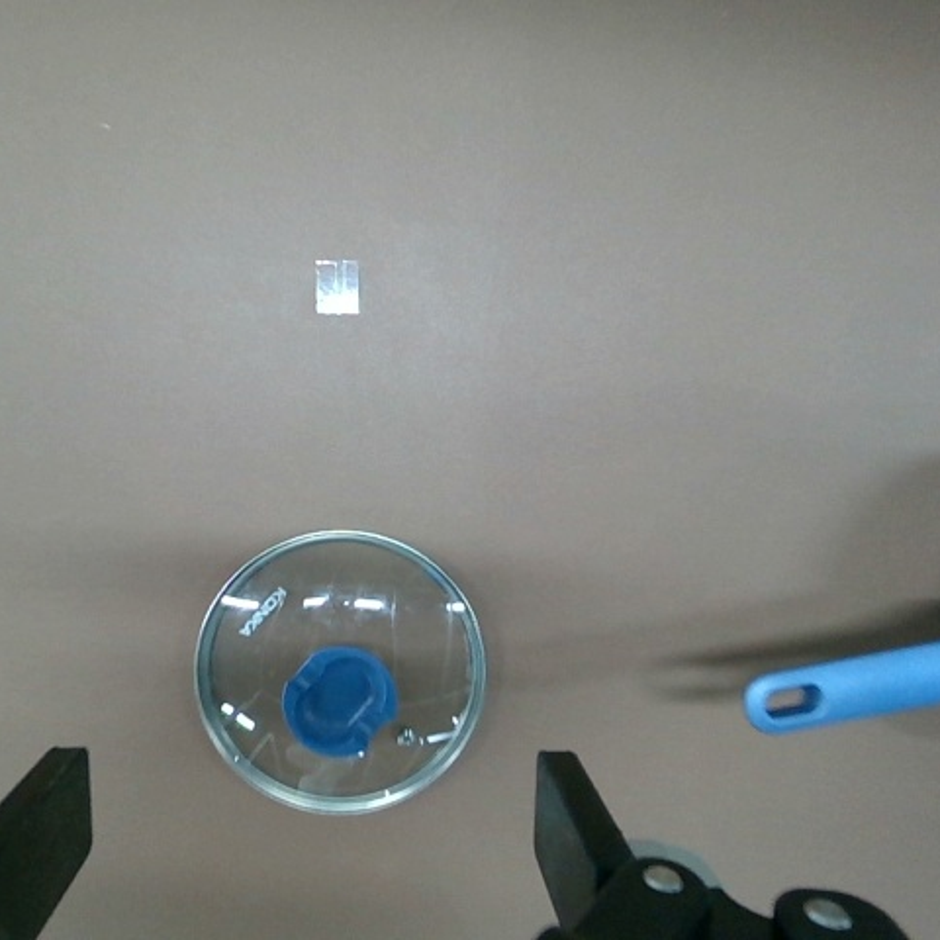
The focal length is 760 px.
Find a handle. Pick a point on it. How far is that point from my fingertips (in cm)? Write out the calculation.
Where the fingertips would meet: pixel (316, 765), depth ~ 16.4 cm
Handle: pixel (935, 674), depth ~ 35.7 cm
Forward = object depth - fingertip depth = 35.7 - 16.4 = 19.3 cm
Right of the fingertips ~ 28.1 cm
Down from the fingertips ~ 3.1 cm
Total distance = sqrt(forward**2 + right**2 + down**2) = sqrt(19.3**2 + 28.1**2 + 3.1**2) = 34.2 cm
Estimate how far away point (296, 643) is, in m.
0.45
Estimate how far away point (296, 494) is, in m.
0.44
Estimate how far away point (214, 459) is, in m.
0.44
